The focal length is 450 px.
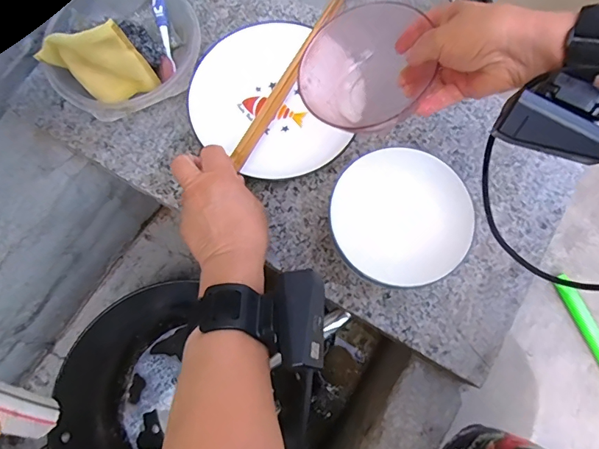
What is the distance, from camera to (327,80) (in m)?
0.436

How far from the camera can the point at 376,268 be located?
1.260 feet

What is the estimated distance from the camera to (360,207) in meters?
0.396

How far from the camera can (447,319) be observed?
444 mm

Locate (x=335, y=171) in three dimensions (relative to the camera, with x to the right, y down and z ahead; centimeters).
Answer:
(3.9, -5.7, 48.7)

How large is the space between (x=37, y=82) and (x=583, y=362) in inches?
50.78

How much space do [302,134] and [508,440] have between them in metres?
0.576

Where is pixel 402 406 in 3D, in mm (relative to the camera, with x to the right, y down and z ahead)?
(104, 183, 452)

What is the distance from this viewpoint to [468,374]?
430 millimetres

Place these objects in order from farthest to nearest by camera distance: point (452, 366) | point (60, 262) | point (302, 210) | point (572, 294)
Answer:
1. point (572, 294)
2. point (60, 262)
3. point (302, 210)
4. point (452, 366)

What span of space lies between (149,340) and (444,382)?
0.426 metres

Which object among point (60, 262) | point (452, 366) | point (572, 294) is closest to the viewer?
point (452, 366)

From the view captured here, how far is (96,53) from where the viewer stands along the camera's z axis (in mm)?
450

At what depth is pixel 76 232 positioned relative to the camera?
0.579 metres

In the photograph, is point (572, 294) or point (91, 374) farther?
point (572, 294)

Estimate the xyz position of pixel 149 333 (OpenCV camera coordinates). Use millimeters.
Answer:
(-221, 160, 662)

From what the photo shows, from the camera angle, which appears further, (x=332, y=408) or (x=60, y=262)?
(x=332, y=408)

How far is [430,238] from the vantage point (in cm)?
39.1

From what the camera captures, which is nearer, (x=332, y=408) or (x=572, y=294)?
(x=332, y=408)

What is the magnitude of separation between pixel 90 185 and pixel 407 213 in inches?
15.25

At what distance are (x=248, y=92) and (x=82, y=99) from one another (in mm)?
177

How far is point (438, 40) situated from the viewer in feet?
1.097

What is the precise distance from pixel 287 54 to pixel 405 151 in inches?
7.50
